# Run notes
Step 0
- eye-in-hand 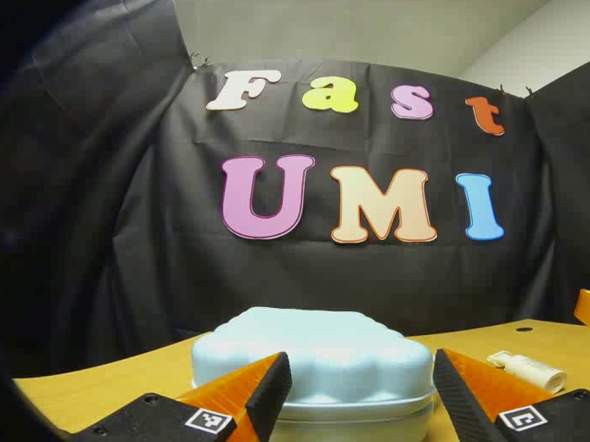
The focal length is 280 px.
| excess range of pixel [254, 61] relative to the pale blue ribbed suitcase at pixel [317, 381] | 88.0 cm |
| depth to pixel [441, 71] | 209.9 cm |
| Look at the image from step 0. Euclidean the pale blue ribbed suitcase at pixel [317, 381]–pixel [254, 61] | 130.4 cm |
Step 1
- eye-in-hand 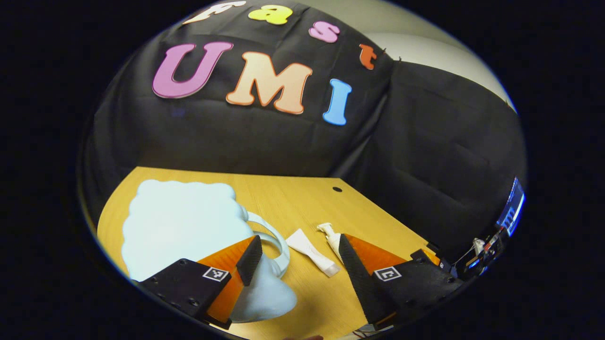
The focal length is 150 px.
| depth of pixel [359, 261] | 8.8 cm |
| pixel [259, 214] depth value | 39.2 cm |
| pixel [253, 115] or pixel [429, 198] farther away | Pixel [429, 198] |
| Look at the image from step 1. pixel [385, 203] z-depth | 79.8 cm |
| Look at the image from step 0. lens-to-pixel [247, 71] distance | 101.1 cm |
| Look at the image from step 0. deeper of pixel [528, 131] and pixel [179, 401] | Pixel [528, 131] |
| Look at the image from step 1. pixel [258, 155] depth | 63.3 cm |
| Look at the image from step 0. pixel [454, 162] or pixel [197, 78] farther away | Pixel [197, 78] |
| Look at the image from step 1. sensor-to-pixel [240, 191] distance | 48.9 cm |
